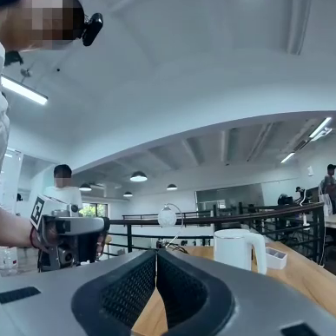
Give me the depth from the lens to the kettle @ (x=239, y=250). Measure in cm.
approximately 35.9 centimetres
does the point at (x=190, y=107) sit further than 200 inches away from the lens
nope
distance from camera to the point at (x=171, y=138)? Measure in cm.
approximately 195.9 centimetres
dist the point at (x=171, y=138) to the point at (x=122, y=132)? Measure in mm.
approximately 943 millimetres
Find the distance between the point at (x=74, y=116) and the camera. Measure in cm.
approximately 293.7 centimetres
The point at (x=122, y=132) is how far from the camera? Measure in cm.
approximately 228.6 centimetres
